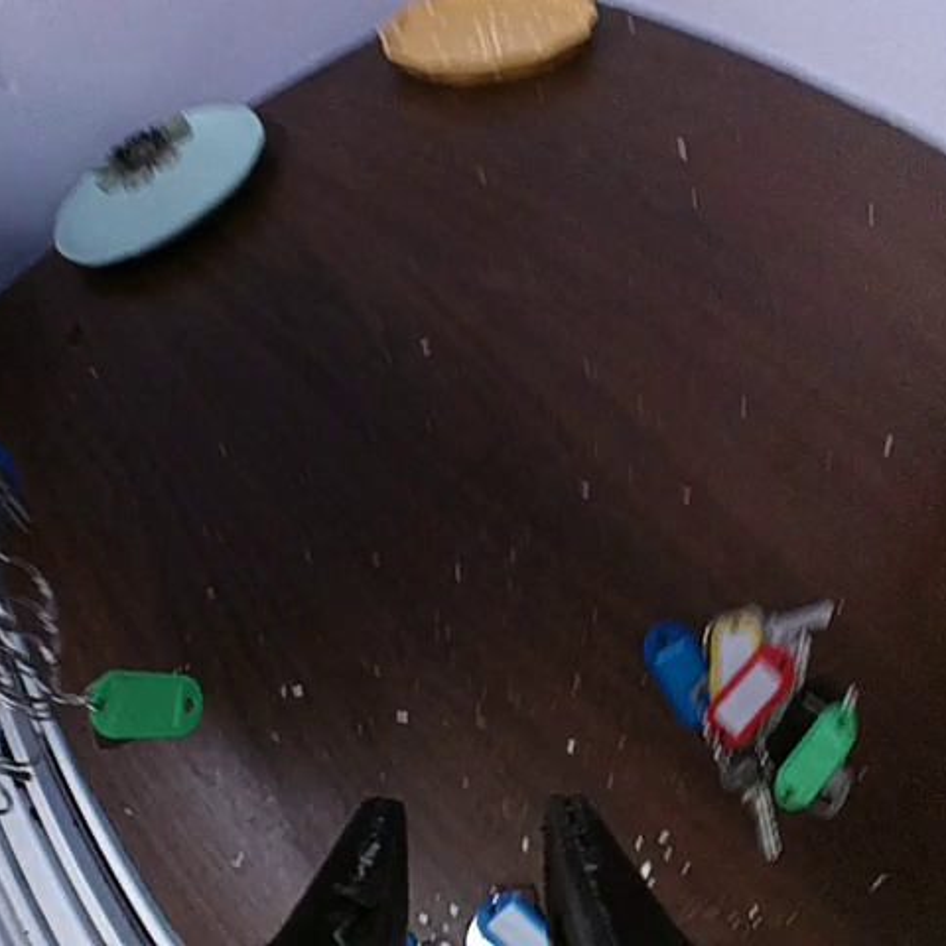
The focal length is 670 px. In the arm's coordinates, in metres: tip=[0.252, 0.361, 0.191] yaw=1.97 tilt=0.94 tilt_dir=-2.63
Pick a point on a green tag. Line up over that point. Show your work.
Green tag: at (824, 747)
Where the gripper would land: (543, 819)
Gap right in the picture ≈ 0.117 m
Gap up in the picture ≈ 0.016 m
Picture right, in the arm's axes = (cos(yaw), sin(yaw)) = (cos(1.97), sin(1.97)) = (-0.389, 0.921)
Picture up, in the arm's axes = (-sin(yaw), cos(yaw)) = (-0.921, -0.389)
Move = gap right × picture right + gap up × picture up = 0.117 × (-0.389, 0.921) + 0.016 × (-0.921, -0.389) = (-0.060, 0.102) m
Target = tip + move = (0.252, 0.361) + (-0.060, 0.102) = (0.192, 0.463) m
Distance to move = √((-0.060)² + 0.102²) = 0.118 m
Lined up before the move (within 0.02 m)? 0.118 ≥ 0.02, so no
